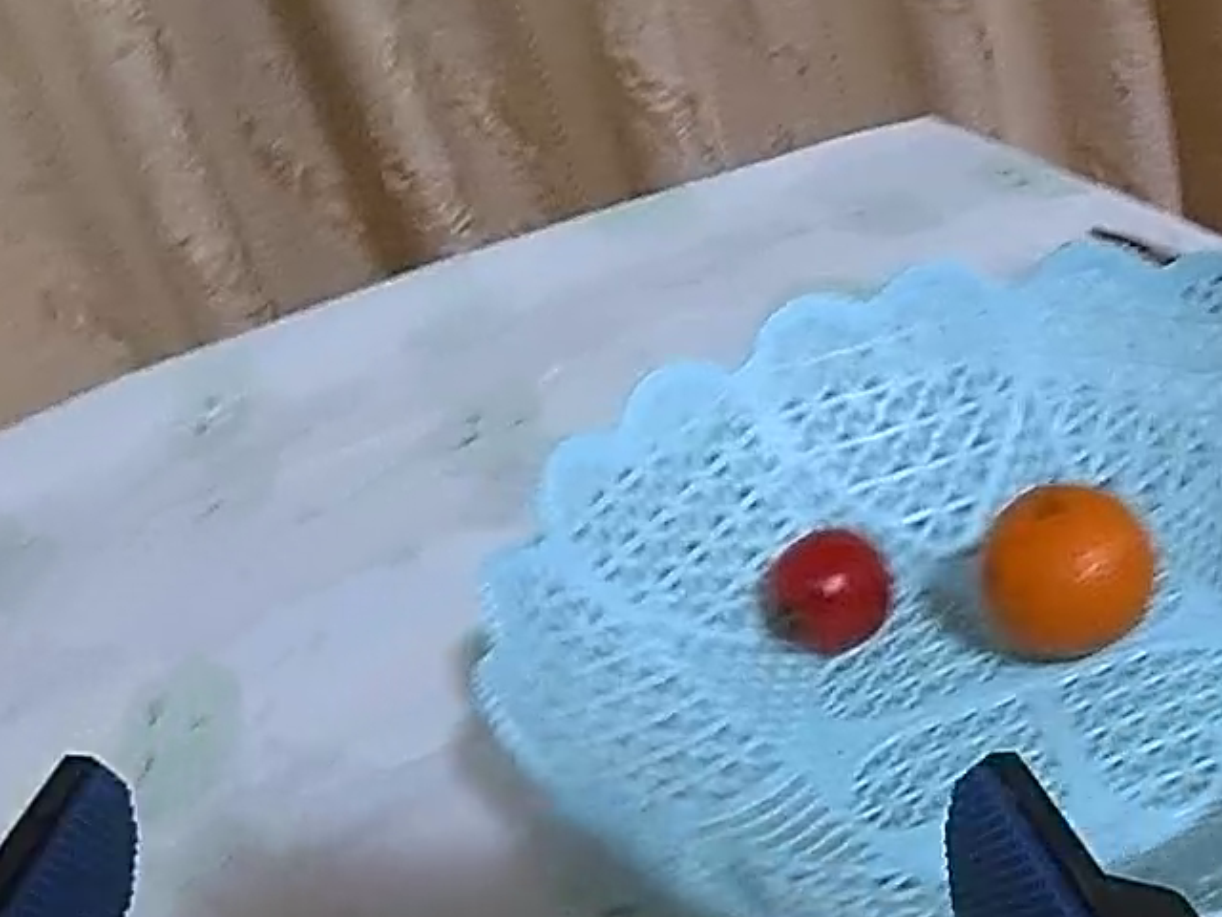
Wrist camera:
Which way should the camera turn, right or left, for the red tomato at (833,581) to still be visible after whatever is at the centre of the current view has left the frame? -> right
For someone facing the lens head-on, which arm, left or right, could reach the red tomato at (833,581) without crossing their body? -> left
